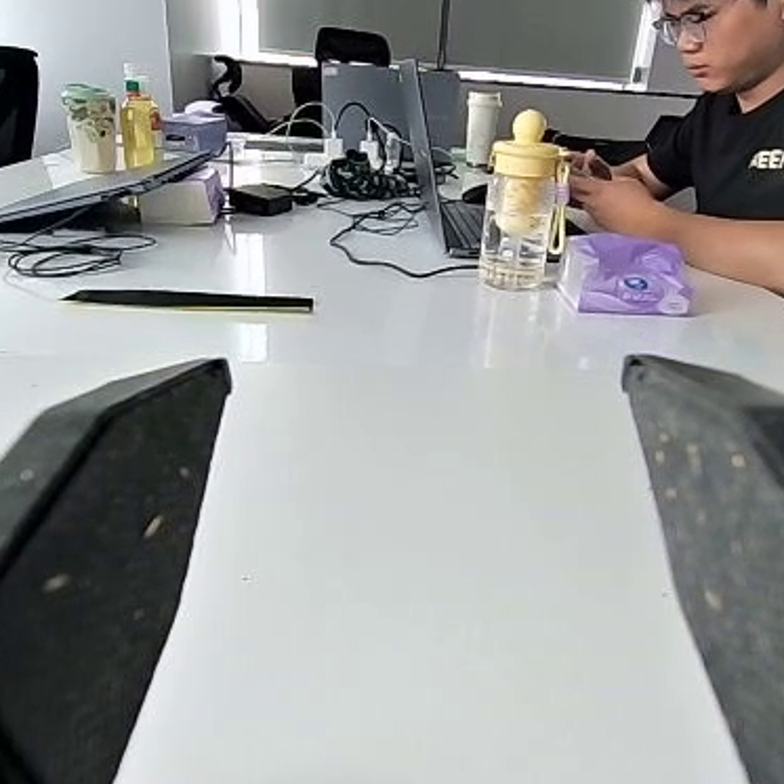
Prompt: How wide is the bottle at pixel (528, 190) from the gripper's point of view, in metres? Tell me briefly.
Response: Close to 0.082 m.

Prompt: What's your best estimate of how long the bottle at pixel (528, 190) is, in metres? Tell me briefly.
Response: close to 0.186 m

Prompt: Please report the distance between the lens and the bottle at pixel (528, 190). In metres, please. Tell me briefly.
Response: About 0.677 m.

